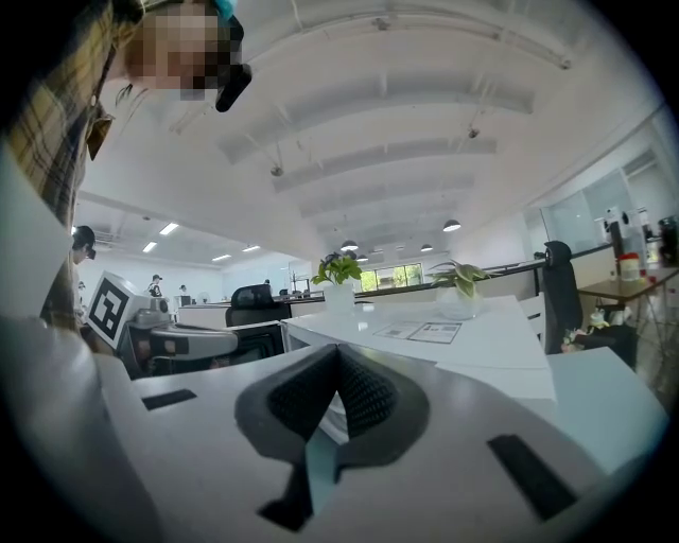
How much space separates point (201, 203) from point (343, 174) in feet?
9.569

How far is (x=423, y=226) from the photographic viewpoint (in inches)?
205.88

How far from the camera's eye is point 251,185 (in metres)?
2.915

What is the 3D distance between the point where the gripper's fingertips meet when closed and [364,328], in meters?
0.131

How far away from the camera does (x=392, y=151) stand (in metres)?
2.776

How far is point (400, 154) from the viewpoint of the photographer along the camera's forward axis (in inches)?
111.38

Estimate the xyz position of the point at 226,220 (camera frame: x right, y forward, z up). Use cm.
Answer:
(-205.9, 247.9, 84.9)

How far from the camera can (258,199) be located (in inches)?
125.34

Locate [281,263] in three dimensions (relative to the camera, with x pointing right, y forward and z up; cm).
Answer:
(-214.6, 565.7, 12.3)

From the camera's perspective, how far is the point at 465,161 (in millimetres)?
2745

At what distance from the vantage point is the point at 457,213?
14.709ft

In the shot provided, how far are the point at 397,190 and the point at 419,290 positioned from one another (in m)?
3.905

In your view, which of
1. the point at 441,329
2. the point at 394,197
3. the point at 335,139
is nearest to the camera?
the point at 441,329

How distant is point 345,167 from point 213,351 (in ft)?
12.569

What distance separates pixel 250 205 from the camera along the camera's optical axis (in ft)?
9.864

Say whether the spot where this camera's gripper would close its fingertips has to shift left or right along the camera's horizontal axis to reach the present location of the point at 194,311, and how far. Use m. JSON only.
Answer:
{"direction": "left", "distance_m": 1.638}

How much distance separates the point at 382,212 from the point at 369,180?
1307 millimetres

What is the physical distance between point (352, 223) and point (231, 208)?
3.642m

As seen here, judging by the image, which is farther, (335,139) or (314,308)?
(335,139)

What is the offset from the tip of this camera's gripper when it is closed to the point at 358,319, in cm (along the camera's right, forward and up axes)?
(4.0, 17.5, -4.3)

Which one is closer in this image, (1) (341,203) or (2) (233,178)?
(2) (233,178)

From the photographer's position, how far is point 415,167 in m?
3.156

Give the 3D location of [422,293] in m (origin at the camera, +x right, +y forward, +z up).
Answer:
(0.480, 0.862, -0.154)

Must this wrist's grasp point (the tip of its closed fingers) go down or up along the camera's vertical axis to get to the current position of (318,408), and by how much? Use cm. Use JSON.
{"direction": "down", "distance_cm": 3.4}

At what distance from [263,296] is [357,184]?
3634 mm

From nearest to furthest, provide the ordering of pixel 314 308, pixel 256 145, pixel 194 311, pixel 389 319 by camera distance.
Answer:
pixel 389 319 → pixel 314 308 → pixel 194 311 → pixel 256 145

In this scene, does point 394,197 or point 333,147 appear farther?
point 394,197
